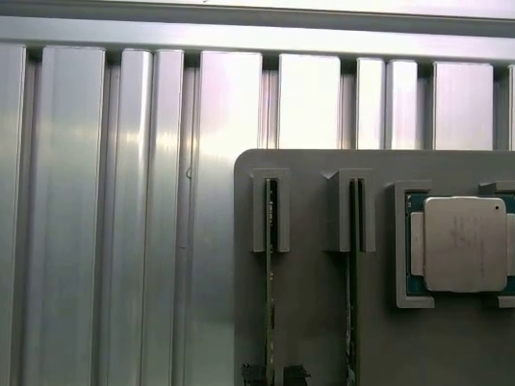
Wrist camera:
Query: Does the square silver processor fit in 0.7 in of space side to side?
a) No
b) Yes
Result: a)
